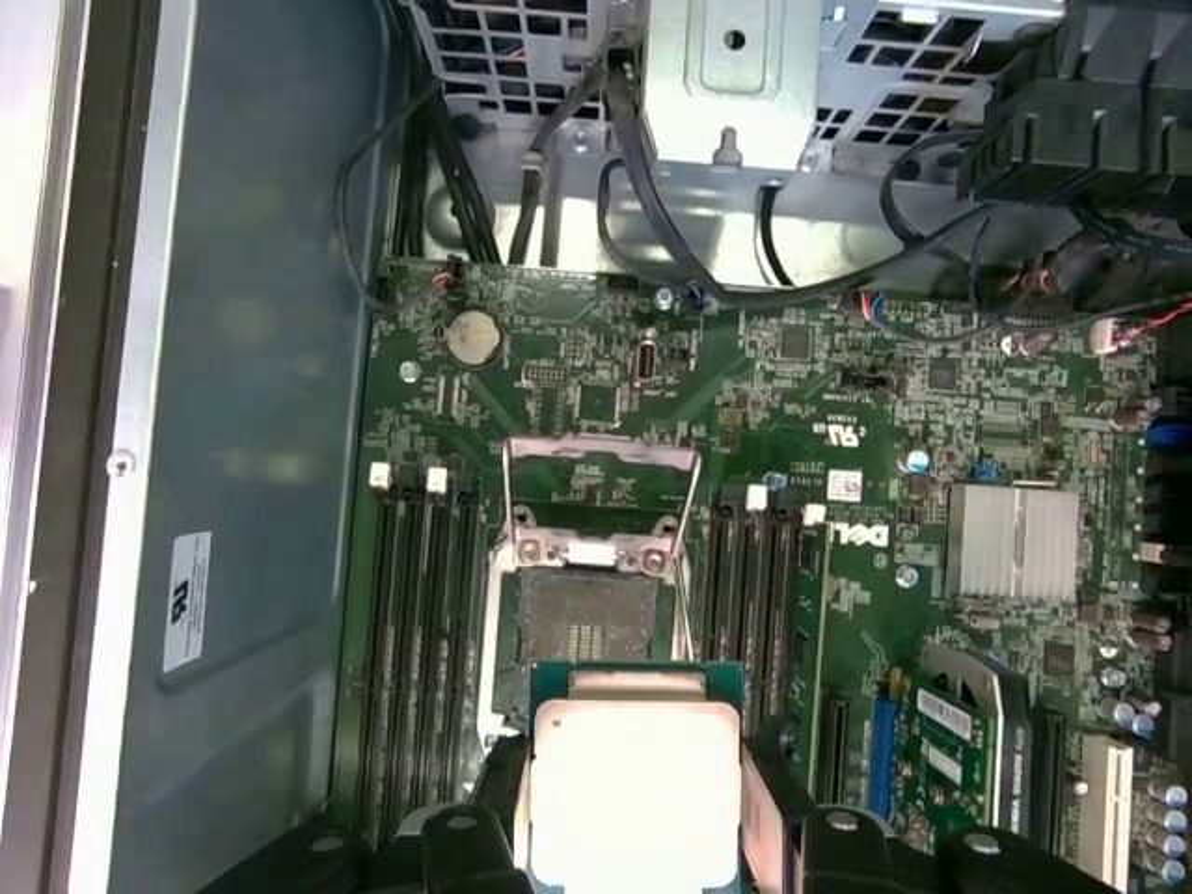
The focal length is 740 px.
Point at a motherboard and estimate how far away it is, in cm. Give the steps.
Position in the image: (945, 470)
Edges: (351, 547), (1139, 600)
Apparent span = sqrt((1139 - 351)^2 + (600 - 547)^2) = 790 px
Real span: about 30.3 cm
Depth = focal length * real span / apparent span = 740 * 30.3 / 790 = 28.4 cm
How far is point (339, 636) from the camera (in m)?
0.279
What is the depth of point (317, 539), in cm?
24.9
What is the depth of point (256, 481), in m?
0.200
